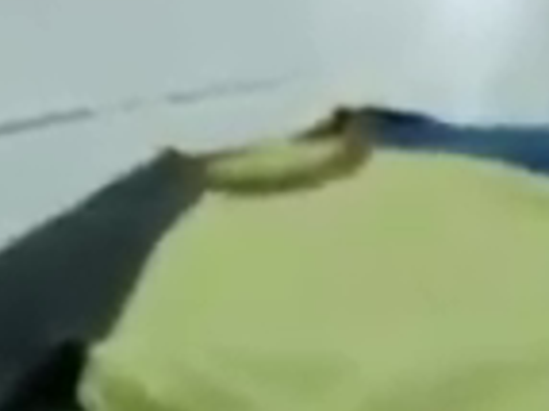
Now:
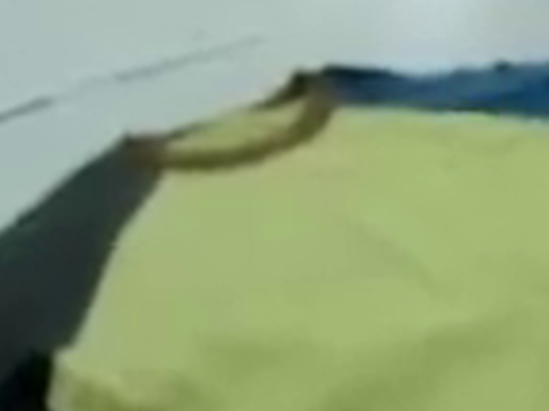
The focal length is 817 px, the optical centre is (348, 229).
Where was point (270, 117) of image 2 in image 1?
[311, 149]
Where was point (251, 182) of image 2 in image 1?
[291, 208]
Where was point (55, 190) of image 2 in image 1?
[95, 195]
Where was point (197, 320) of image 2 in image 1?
[229, 332]
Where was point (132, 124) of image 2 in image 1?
[175, 141]
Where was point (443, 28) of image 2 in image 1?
[480, 83]
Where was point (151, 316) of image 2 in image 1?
[183, 323]
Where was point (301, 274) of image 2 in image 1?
[332, 299]
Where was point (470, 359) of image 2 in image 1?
[490, 393]
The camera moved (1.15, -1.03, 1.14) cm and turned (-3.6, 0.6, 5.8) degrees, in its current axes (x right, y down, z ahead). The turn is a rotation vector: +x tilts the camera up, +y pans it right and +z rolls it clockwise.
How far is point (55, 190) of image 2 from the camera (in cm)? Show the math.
Match in image 1: (95, 195)
Lens distortion: too large to triangulate
Depth by eye: about 41.4 cm
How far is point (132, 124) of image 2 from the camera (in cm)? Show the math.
Match in image 1: (175, 141)
Lens distortion: too large to triangulate
Depth by eye: about 48.6 cm
